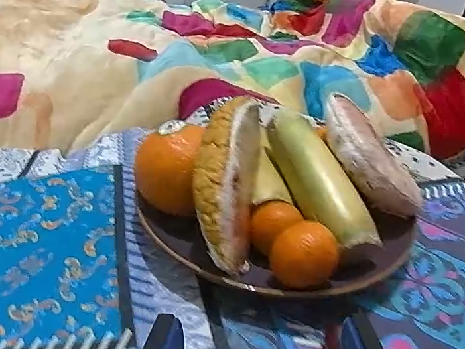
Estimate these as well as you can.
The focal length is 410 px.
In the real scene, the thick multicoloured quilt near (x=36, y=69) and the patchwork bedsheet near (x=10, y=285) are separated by 40.1 cm, point to point.
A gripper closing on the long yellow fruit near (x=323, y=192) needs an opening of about 3.5 cm.
